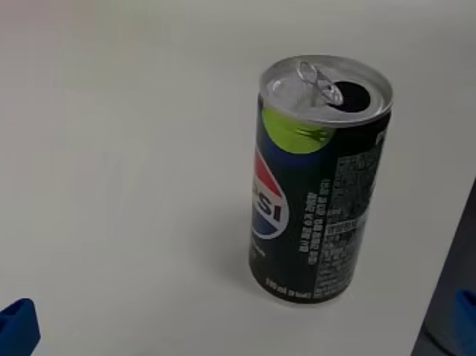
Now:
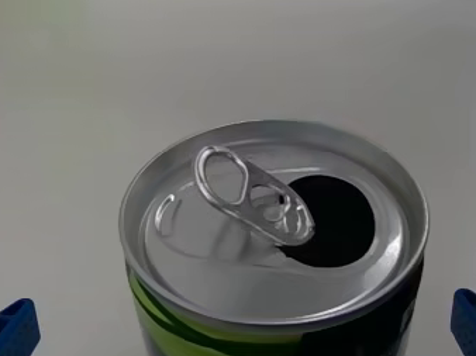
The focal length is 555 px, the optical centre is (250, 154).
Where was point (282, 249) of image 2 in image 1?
[328, 104]
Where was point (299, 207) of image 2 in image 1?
[337, 92]
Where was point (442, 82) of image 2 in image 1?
[439, 67]
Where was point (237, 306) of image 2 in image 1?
[310, 117]
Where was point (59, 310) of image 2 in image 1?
[170, 172]
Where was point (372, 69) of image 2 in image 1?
[389, 53]
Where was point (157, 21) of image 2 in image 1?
out of view
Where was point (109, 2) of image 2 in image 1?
out of view
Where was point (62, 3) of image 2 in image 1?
out of view
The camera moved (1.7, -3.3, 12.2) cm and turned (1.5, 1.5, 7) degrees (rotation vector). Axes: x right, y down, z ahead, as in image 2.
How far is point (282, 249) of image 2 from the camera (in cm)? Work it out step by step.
Same point in image 1: (328, 104)
Lens distortion: small
Without the rotation = (328, 104) rotated by (-1.5, -1.5, -7) degrees = (307, 111)
Shift in y = 111 − 249 = -138 px
Pixels from centre = 111 − 154 = -43 px
Depth = (focal length × move down − pixels from centre × move ahead) / shift = (555 × (-3.3) − (-43) × 12.2) / (-138) = (-1831.5 − (-524.6)) / (-138) = -1306.9 / (-138) = 9.5 cm
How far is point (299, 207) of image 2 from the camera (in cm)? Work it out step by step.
Same point in image 1: (337, 92)
Lens distortion: small
Without the rotation = (337, 92) rotated by (-1.5, -1.5, -7) degrees = (315, 98)
Shift in y = 98 − 207 = -109 px
Pixels from centre = 98 − 154 = -56 px
Depth = (focal length × move down − pixels from centre × move ahead) / shift = (555 × (-3.3) − (-56) × 12.2) / (-109) = (-1831.5 − (-683.2)) / (-109) = -1148.3 / (-109) = 10.5 cm
